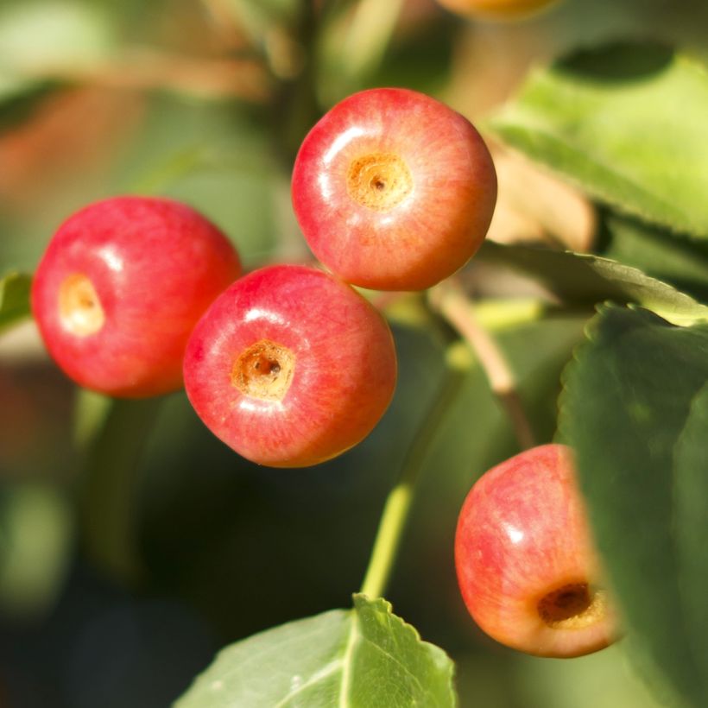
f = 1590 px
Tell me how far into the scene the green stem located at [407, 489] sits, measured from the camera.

16.2 cm

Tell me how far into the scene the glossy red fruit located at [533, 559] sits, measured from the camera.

13.3 cm

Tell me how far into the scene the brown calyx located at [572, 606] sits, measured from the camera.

13.8 cm

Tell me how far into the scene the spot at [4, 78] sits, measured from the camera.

23.2 cm

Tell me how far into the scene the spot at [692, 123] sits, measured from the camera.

17.8 cm

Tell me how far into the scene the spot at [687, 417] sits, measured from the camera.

12.4 cm

